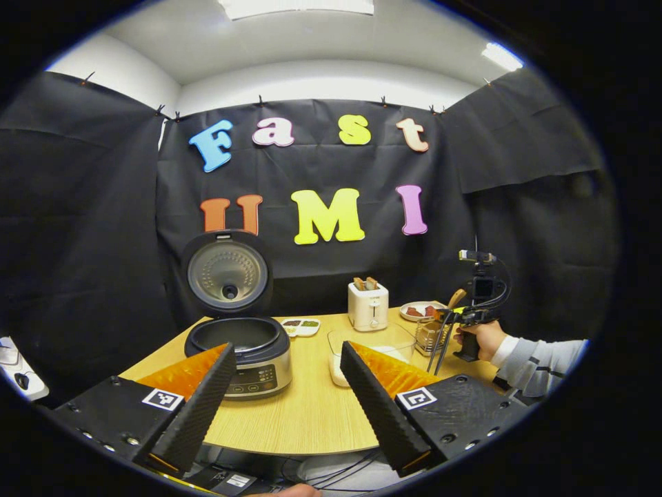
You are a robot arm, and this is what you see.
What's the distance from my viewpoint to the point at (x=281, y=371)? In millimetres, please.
336mm
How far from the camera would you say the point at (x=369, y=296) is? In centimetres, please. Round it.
68cm
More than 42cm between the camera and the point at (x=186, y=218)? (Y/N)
Y
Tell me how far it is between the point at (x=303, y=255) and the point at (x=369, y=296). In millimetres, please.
400mm
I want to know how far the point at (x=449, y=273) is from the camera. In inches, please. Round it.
38in
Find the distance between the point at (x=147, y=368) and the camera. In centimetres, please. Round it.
34cm
